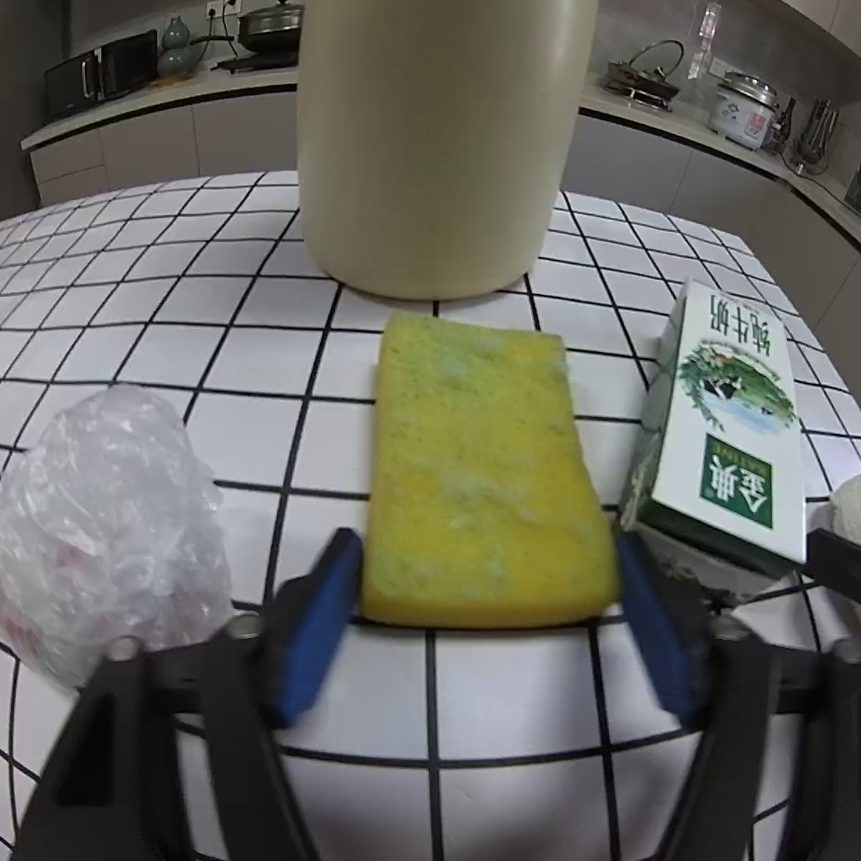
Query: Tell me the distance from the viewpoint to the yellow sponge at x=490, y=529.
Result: Around 11.0 cm.
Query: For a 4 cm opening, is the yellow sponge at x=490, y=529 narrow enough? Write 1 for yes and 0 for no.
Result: 0
